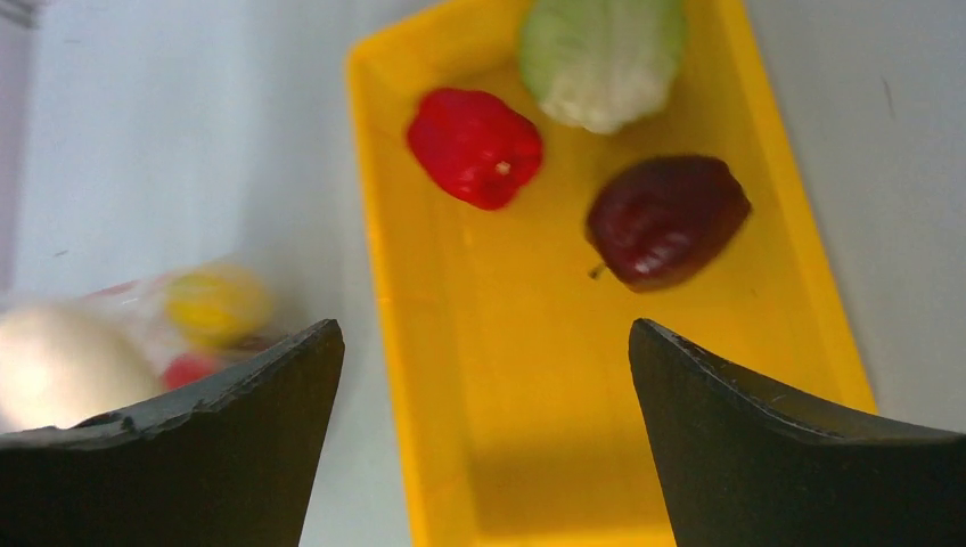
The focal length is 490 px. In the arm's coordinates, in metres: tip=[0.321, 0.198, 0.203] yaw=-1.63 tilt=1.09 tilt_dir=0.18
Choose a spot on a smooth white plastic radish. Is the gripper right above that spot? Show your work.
Smooth white plastic radish: pixel (75, 370)
Spot straight below the gripper: (602, 343)
Gap right in the image ≈ -0.198 m
Gap up in the image ≈ -0.016 m
Image right, in the arm's axes = (cos(yaw), sin(yaw)) = (cos(-1.63), sin(-1.63)) = (-0.059, -0.998)
Image up, in the arm's axes = (-sin(yaw), cos(yaw)) = (0.998, -0.059)
Move = gap right * image right + gap up * image up = -0.198 * (-0.059, -0.998) + (-0.016) * (0.998, -0.059) = (-0.004, 0.199) m
Goal = tip + move = (0.321, 0.198) + (-0.004, 0.199) = (0.317, 0.397) m
Length of the move = sqrt((-0.004)^2 + 0.199^2) = 0.199 m
Lined up (within 0.02 m)? 0.199 >= 0.02, so no
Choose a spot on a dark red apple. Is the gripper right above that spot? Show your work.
Dark red apple: pixel (672, 207)
Spot straight below the gripper: (602, 343)
Gap right in the image ≈ 0.050 m
Gap up in the image ≈ 0.067 m
Image right, in the arm's axes = (cos(yaw), sin(yaw)) = (cos(-1.63), sin(-1.63)) = (-0.059, -0.998)
Image up, in the arm's axes = (-sin(yaw), cos(yaw)) = (0.998, -0.059)
Move = gap right * image right + gap up * image up = 0.050 * (-0.059, -0.998) + 0.067 * (0.998, -0.059) = (0.064, -0.054) m
Goal = tip + move = (0.321, 0.198) + (0.064, -0.054) = (0.385, 0.144) m
Length of the move = sqrt(0.064^2 + (-0.054)^2) = 0.084 m
Lined up (within 0.02 m)? 0.084 >= 0.02, so no
